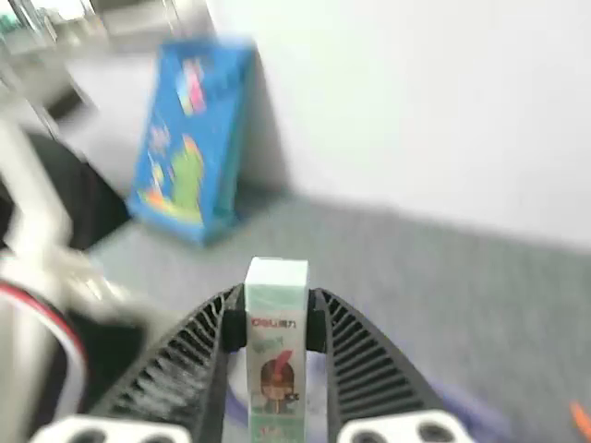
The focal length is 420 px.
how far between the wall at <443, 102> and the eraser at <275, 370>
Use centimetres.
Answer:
38.4 centimeters
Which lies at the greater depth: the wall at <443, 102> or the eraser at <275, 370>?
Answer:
the wall
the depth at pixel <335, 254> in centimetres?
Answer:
51.0 centimeters
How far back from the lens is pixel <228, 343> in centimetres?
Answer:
11.1 centimeters
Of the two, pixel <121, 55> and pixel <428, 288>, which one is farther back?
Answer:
pixel <121, 55>
